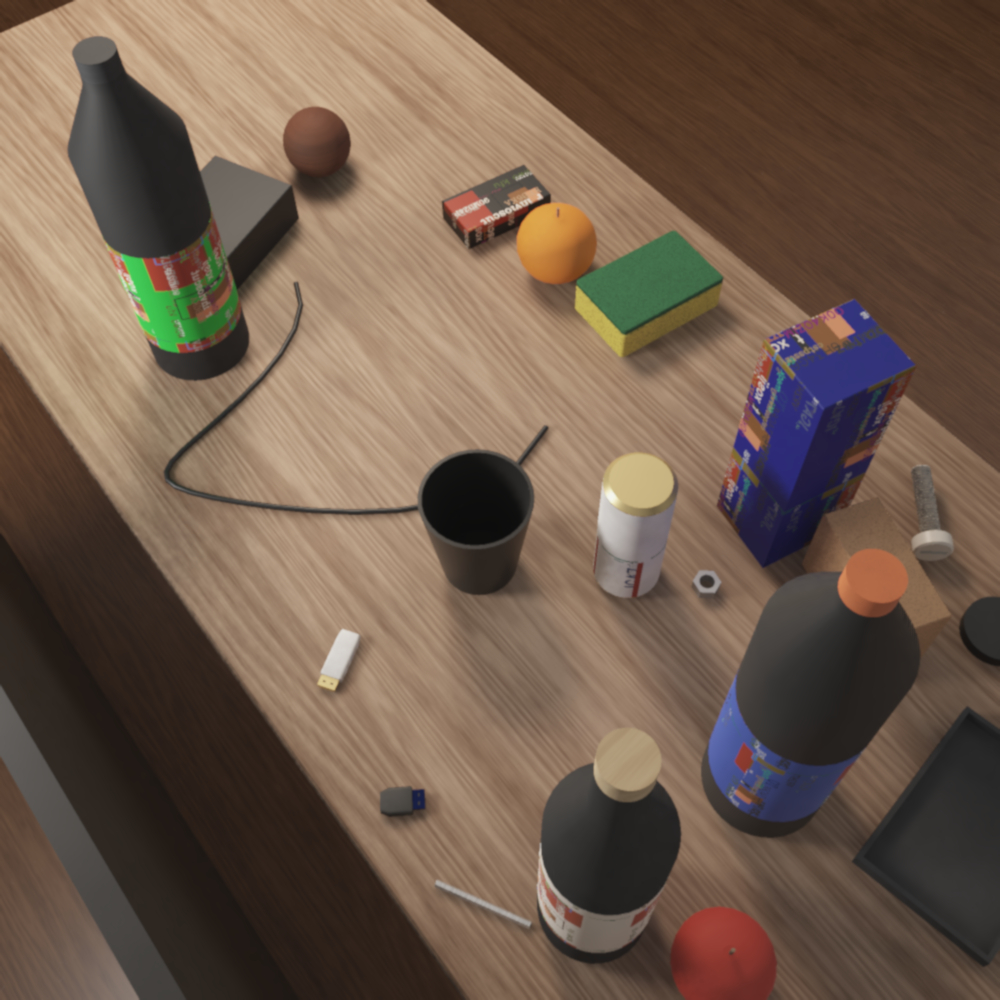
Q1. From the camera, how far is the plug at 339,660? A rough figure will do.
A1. Approximately 87cm

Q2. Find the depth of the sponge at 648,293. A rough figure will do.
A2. Approximately 102cm

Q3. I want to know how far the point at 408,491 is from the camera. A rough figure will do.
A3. Approximately 96cm

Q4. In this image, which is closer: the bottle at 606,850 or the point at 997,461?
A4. The bottle at 606,850

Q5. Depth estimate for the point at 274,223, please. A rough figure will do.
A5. Approximately 109cm

